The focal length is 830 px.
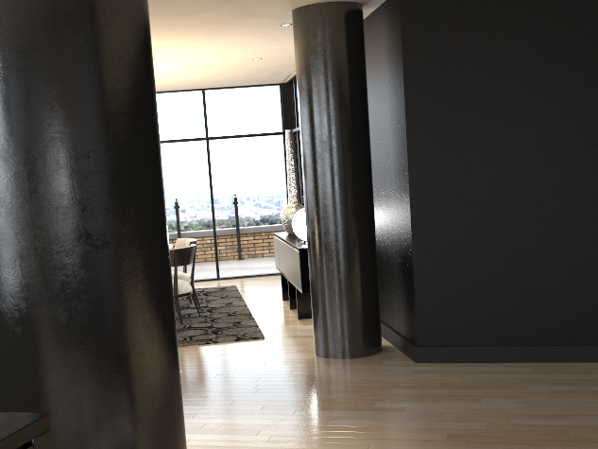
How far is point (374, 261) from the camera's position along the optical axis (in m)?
6.66

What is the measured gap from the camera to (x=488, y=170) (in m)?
6.06

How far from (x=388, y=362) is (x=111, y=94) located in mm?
4007

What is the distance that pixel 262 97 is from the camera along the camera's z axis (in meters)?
12.0

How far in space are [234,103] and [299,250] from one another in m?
4.56

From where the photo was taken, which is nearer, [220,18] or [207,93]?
[220,18]

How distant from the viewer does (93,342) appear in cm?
284

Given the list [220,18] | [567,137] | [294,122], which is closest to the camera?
[567,137]

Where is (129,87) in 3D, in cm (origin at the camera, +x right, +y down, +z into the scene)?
(-60, -48, 296)

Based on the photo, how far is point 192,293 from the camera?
878 centimetres

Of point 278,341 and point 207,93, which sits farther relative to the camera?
point 207,93

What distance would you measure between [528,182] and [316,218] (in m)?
1.61

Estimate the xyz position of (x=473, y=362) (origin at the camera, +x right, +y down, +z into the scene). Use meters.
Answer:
(1.29, 1.02, 6.17)

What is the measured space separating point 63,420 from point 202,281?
927cm

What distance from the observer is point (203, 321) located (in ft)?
28.0

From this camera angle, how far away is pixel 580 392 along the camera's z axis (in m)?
5.24

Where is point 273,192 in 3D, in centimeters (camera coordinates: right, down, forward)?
(-37, -46, 1210)

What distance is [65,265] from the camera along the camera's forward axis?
2787 millimetres

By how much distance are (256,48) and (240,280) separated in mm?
4272

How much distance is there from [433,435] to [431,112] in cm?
251

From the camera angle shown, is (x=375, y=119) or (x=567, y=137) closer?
(x=567, y=137)

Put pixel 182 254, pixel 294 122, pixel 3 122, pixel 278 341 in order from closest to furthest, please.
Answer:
pixel 3 122 < pixel 278 341 < pixel 182 254 < pixel 294 122

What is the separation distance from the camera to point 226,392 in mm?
5757
